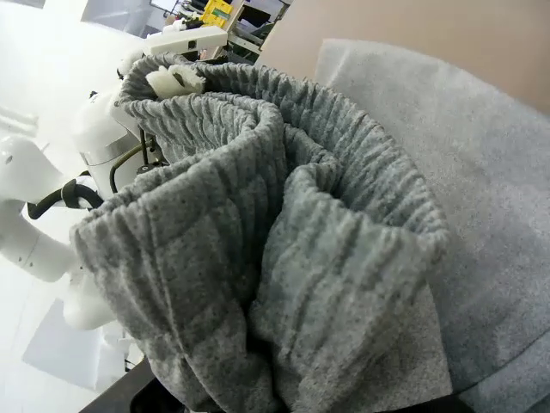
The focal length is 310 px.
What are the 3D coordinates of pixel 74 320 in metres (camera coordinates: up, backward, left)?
(-0.260, -0.608, 0.485)

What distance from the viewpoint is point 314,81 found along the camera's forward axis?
339mm

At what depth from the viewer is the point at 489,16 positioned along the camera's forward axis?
13.7 centimetres

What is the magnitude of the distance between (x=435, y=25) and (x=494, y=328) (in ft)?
0.689

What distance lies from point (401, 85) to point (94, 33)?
3.904 meters

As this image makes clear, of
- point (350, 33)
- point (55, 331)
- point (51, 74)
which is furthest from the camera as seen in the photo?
point (51, 74)

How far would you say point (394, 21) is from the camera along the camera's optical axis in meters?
0.231

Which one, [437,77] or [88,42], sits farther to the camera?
[88,42]

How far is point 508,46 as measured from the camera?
0.407 feet

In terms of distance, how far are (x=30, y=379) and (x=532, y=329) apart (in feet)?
4.973

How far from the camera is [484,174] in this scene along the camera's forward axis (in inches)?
5.13

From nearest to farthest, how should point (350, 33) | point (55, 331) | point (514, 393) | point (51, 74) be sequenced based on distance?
point (514, 393) → point (350, 33) → point (55, 331) → point (51, 74)

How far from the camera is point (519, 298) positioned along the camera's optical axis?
0.097 m

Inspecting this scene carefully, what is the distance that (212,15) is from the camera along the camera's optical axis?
1.857 meters

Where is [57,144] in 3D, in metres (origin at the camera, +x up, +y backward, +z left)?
(0.799, -2.920, 2.536)

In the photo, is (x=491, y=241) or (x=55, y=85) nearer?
(x=491, y=241)

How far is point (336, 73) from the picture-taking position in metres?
0.297

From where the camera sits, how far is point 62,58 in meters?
2.693

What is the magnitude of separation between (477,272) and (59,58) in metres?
4.098

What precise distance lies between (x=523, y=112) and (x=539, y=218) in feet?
0.183

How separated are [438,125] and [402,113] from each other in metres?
0.037

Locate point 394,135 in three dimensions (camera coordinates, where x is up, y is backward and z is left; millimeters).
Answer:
(53, -198, -82)

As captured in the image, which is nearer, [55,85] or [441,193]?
[441,193]
